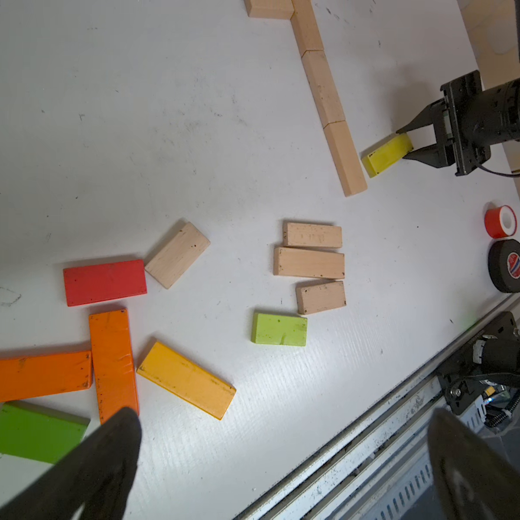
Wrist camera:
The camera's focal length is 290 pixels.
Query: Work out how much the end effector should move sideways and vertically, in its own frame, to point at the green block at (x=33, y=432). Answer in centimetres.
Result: left: 19.0 centimetres and down: 12.0 centimetres
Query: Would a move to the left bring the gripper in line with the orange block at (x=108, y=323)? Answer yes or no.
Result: yes
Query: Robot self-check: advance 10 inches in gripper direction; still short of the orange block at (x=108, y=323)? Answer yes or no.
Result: no
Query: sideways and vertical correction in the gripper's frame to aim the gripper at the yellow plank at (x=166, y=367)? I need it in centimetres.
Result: left: 10.6 centimetres and down: 11.0 centimetres
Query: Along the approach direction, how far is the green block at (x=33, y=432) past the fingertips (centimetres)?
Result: 7.8 centimetres
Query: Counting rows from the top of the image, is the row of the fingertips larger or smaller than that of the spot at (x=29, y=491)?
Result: smaller
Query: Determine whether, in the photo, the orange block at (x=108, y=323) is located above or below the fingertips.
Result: above
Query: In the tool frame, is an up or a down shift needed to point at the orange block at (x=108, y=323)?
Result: down
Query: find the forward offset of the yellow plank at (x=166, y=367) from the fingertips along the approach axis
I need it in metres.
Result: 0.129 metres
